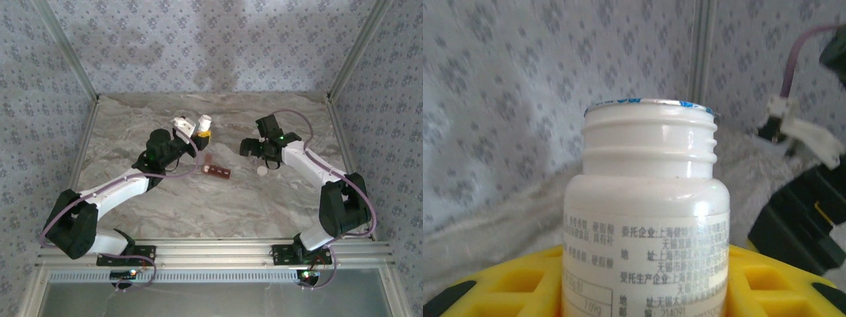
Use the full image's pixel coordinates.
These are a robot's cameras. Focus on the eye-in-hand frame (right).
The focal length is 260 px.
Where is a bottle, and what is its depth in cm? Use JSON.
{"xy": [646, 217], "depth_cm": 5.0}
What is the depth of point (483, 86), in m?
0.42
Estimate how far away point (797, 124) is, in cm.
22.3
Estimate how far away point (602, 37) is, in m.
0.53
